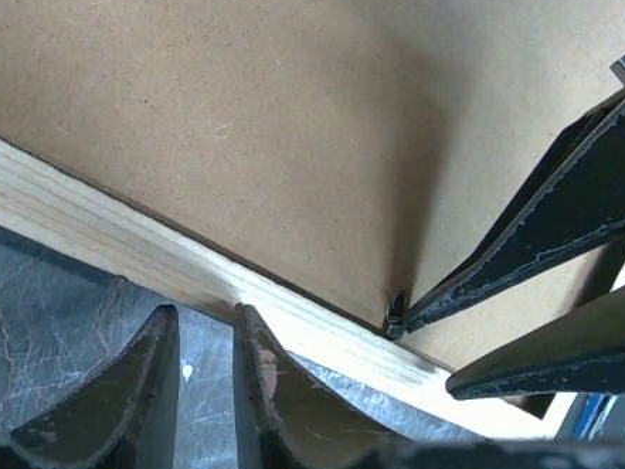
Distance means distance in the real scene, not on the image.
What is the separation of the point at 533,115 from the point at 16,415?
183 mm

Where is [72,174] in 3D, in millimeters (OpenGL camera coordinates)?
(-51, 13, -123)

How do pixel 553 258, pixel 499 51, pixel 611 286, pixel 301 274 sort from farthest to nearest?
pixel 611 286 → pixel 499 51 → pixel 301 274 → pixel 553 258

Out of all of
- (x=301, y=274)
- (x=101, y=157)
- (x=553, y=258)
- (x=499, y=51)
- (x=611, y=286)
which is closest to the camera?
(x=101, y=157)

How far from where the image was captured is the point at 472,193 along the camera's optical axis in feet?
0.682

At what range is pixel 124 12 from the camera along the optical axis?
4.83 inches

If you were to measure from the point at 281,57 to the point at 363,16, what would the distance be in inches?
1.07

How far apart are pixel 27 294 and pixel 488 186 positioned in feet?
0.484

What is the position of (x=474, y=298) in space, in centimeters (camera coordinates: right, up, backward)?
(4.1, -1.7, -17.0)

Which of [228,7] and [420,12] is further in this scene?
[420,12]

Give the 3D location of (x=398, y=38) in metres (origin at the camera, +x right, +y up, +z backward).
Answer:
(0.022, 0.052, -0.171)

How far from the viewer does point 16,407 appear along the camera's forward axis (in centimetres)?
13.9

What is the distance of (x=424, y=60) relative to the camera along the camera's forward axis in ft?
0.587

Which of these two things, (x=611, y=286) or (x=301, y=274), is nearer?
(x=301, y=274)

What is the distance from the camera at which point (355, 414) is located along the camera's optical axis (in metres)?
0.085

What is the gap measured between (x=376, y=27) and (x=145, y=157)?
7.2cm

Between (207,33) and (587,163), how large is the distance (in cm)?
8.3

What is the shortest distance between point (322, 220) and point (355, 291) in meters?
0.028

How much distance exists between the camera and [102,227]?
0.401ft

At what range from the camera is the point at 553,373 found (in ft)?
0.535

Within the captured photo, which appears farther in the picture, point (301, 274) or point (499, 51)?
point (499, 51)

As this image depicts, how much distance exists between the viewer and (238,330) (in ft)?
0.408

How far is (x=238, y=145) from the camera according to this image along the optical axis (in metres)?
0.148
